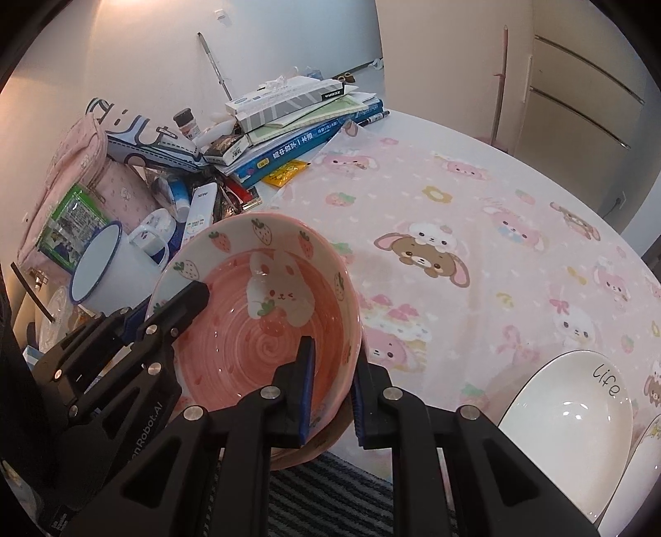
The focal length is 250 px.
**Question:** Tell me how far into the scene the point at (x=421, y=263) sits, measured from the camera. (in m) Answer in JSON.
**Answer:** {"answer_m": 0.228}

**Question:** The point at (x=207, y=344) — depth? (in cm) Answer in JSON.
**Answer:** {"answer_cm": 14.5}

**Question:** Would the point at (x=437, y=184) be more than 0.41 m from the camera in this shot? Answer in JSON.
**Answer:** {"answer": false}

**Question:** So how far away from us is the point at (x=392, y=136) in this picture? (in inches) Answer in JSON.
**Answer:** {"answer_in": 13.6}

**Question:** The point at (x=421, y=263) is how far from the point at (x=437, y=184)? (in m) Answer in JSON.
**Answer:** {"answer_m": 0.122}

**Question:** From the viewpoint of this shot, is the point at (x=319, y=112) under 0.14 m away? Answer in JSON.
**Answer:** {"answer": false}

